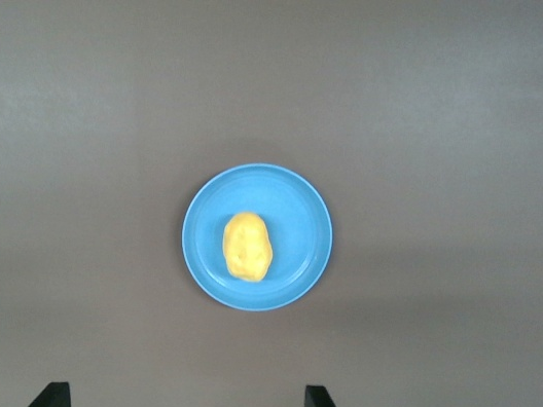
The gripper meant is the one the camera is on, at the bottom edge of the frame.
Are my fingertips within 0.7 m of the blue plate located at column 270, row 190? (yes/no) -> Yes.
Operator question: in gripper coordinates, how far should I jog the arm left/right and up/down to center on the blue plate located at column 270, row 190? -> 0.085 m right and 0.093 m up.
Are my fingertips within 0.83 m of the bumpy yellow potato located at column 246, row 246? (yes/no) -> Yes.
